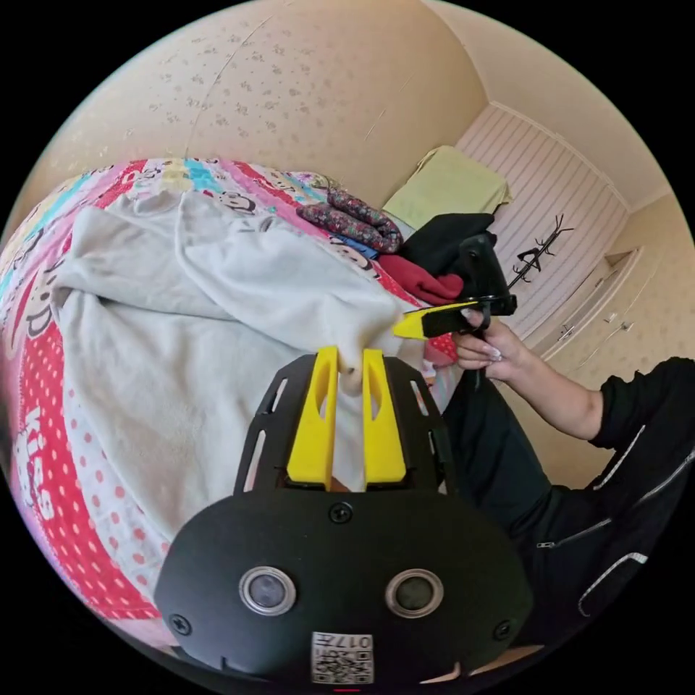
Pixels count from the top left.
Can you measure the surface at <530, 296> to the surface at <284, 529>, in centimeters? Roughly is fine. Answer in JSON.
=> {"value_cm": 272}
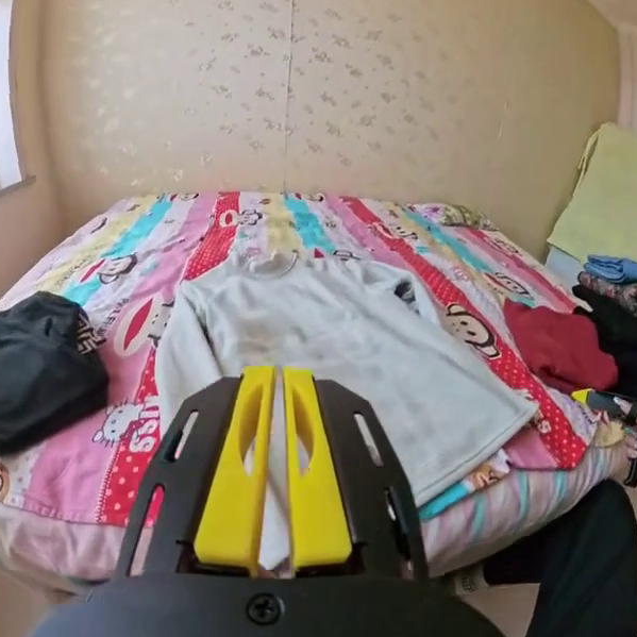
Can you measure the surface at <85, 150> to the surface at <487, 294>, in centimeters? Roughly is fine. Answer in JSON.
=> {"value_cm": 201}
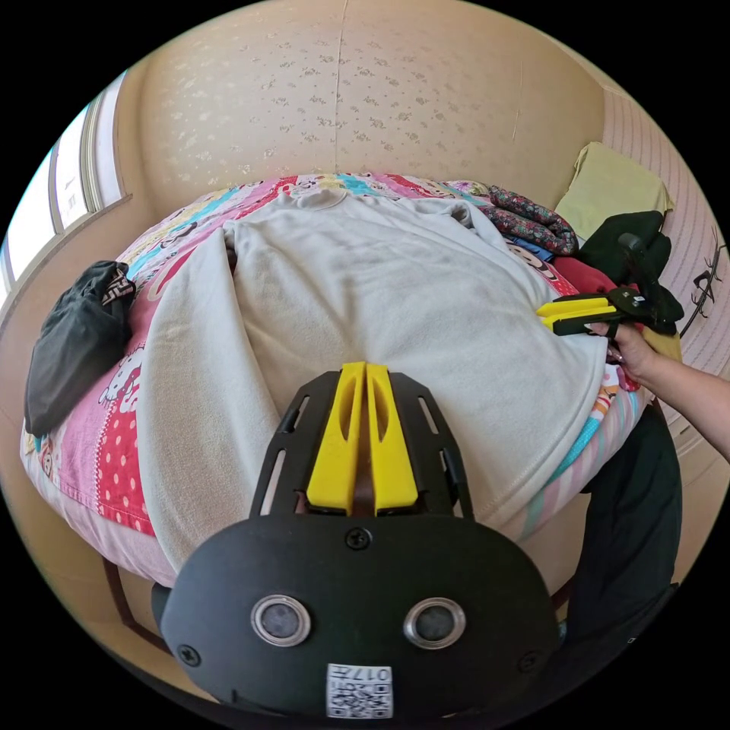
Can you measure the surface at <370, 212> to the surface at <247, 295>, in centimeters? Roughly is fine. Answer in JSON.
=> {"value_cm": 37}
